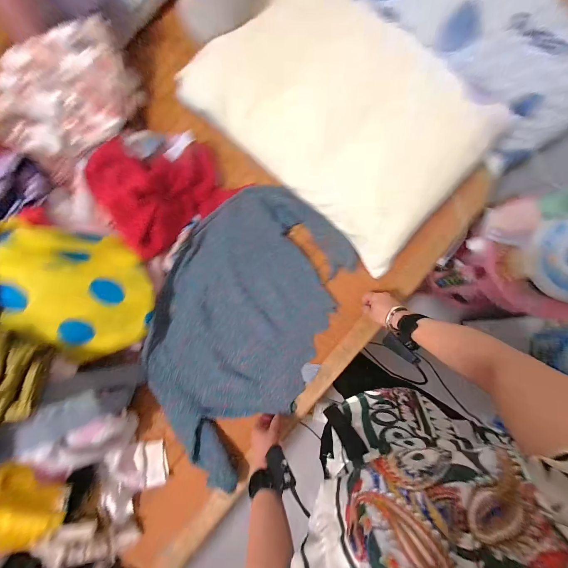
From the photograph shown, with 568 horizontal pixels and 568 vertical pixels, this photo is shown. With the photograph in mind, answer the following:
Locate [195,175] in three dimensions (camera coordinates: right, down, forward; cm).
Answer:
(-22.9, -27.9, 61.6)

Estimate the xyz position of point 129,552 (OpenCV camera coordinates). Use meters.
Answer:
(-0.371, 0.648, 0.576)

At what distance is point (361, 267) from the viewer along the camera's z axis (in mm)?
606

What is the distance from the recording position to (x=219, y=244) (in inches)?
24.59

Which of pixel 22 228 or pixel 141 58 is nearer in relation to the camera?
pixel 22 228

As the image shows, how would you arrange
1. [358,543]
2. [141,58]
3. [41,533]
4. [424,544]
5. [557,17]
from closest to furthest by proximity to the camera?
[424,544], [358,543], [557,17], [41,533], [141,58]

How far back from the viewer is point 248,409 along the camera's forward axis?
601 millimetres

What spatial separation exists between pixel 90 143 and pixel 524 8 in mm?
902

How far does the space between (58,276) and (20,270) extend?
3.62 inches

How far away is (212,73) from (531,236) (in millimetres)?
859

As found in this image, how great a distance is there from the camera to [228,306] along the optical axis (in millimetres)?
627

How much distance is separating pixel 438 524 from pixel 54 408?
65.1 cm

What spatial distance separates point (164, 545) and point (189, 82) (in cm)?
113.4

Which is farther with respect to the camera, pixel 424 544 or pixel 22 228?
pixel 22 228

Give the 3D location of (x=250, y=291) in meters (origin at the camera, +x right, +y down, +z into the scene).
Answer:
(-0.086, 0.019, 0.624)

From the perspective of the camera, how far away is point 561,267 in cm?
58.0

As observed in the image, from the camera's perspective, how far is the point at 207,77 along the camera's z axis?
1.819 feet

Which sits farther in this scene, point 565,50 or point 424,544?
point 565,50

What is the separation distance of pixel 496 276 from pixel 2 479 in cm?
113.1

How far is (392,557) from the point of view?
15.9 centimetres

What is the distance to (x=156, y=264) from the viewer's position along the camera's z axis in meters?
0.58

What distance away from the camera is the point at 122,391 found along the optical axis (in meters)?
0.55

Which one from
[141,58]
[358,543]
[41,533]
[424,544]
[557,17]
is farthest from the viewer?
[141,58]
